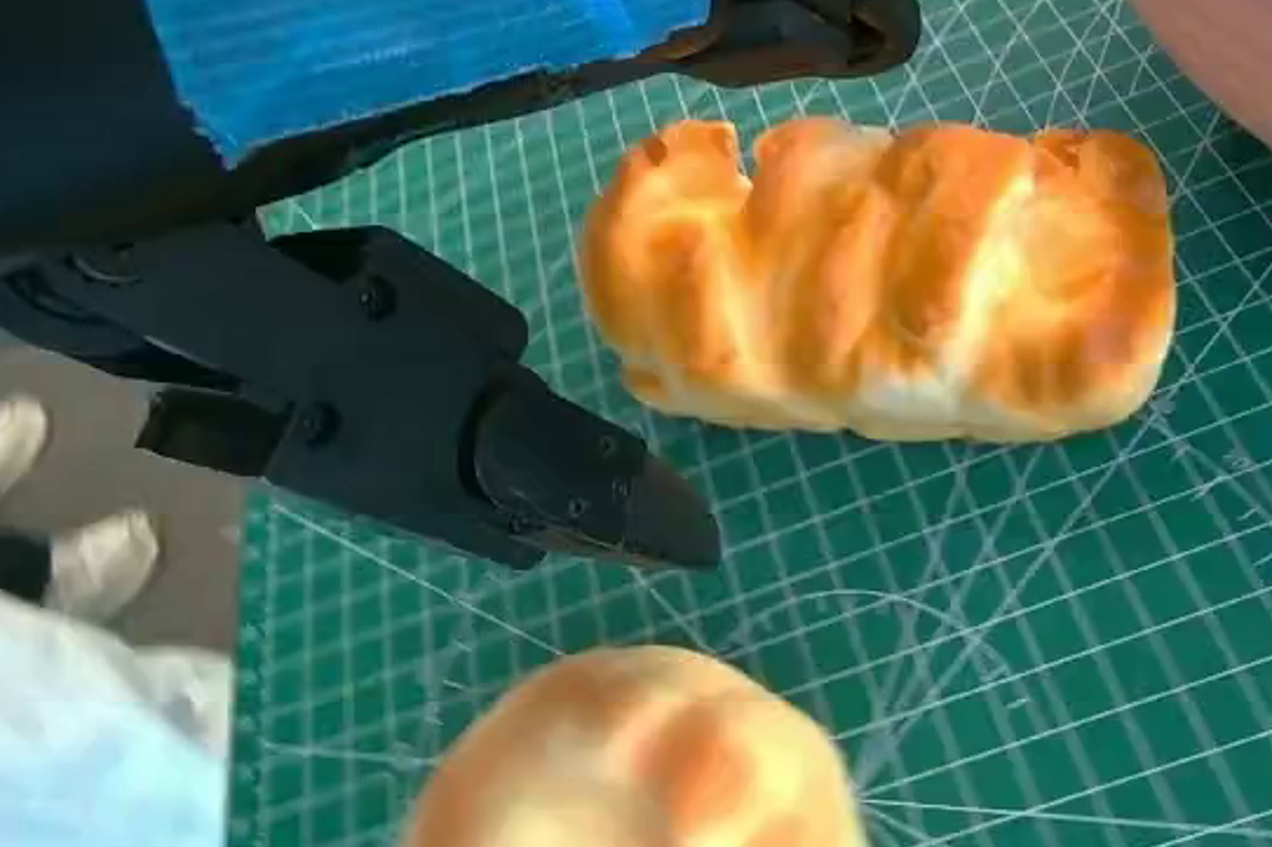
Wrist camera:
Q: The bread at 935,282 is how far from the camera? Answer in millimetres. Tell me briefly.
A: The bread at 935,282 appears at a camera distance of 153 mm.
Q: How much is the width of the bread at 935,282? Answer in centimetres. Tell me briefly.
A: For the bread at 935,282, the width is 5.7 cm.
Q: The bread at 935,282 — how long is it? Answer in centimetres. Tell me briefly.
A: Judging from the image, the bread at 935,282 is about 10.7 cm long.
